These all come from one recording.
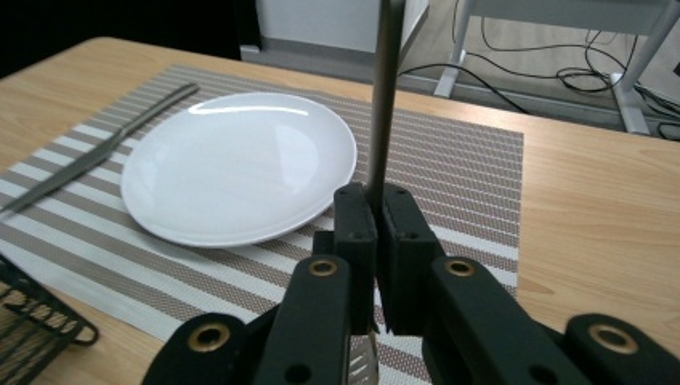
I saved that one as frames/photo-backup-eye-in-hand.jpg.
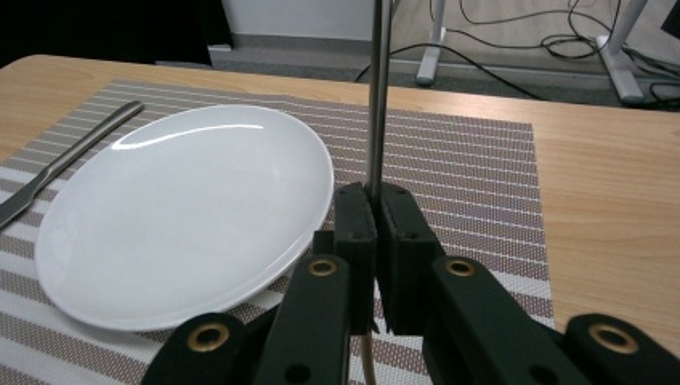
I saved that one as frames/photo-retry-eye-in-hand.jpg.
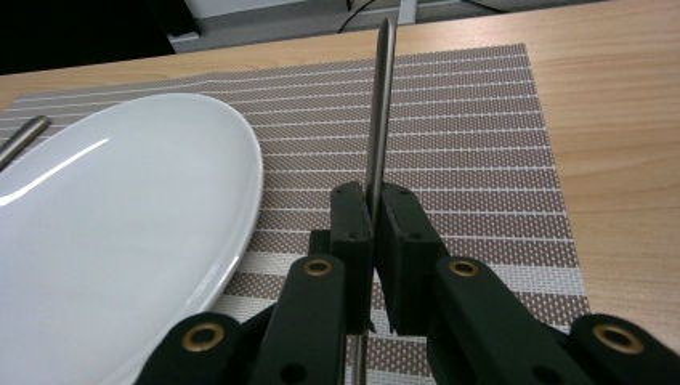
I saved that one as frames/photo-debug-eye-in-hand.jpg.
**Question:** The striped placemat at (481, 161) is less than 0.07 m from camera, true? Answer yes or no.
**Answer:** No

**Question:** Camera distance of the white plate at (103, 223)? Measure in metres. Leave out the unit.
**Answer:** 0.201

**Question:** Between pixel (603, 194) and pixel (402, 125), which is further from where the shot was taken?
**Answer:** pixel (402, 125)

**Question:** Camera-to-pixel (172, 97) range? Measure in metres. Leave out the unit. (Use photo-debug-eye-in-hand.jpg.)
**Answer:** 0.238

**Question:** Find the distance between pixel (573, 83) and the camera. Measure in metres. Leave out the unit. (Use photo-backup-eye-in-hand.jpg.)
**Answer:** 1.637

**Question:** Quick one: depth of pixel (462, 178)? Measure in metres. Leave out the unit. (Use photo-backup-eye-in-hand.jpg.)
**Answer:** 0.306

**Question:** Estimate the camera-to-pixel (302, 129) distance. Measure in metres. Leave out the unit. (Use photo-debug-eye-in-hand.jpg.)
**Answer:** 0.217

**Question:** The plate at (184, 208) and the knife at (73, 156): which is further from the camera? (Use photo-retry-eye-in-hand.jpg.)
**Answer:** knife

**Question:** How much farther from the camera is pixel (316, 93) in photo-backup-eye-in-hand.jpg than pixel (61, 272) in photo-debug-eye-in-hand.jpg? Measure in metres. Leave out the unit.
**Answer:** 0.225

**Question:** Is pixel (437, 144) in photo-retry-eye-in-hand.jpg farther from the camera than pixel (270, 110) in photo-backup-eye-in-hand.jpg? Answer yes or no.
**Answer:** No

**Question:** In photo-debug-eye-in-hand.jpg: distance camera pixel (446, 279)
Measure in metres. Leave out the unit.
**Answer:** 0.066

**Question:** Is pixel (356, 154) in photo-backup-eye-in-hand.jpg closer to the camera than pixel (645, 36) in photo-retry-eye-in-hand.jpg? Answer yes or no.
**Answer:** Yes

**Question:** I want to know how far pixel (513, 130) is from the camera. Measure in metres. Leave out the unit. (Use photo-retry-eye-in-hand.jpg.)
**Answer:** 0.289

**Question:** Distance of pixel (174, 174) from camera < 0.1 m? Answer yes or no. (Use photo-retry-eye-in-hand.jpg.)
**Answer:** No

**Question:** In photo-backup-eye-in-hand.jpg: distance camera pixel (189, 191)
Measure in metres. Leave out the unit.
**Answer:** 0.294

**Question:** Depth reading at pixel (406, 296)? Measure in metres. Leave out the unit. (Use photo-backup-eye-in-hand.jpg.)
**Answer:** 0.076

